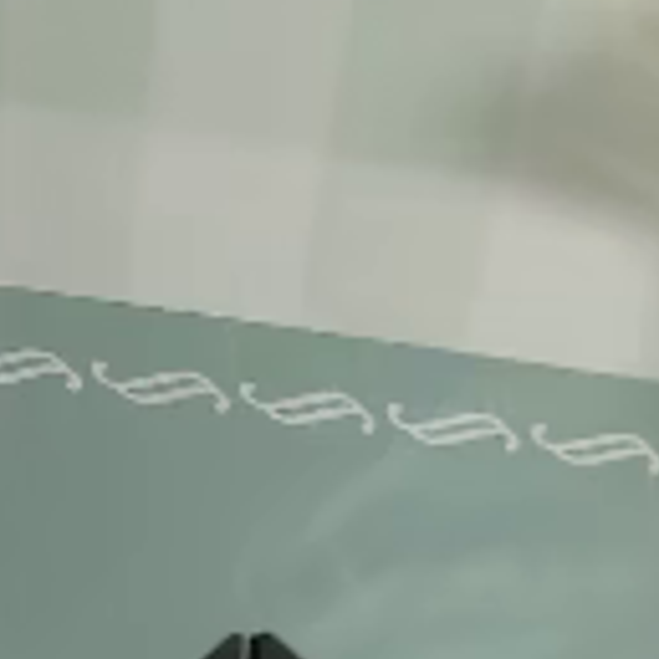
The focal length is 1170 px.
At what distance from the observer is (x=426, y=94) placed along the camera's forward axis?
0.893 feet

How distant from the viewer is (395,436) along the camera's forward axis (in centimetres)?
29.7

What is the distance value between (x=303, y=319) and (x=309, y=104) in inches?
1.99

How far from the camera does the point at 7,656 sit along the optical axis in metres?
0.30

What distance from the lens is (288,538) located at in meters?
0.30

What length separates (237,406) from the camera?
291 mm

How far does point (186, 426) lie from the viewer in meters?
0.29

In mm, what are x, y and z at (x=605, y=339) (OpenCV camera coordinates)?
(67, 3, 294)

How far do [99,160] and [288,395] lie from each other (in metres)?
0.07

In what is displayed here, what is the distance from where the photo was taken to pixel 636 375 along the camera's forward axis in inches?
11.72

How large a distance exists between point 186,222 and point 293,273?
28mm

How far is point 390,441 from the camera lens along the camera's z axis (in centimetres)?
29.7

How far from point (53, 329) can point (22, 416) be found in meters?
0.02

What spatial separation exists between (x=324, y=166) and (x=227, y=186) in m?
0.02

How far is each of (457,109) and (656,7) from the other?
47 mm

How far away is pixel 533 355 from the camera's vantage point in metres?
0.29

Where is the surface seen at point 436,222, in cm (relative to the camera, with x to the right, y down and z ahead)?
(2.5, -2.5, 28.2)

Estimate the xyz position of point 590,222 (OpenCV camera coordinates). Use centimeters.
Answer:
(6.1, -2.5, 28.4)
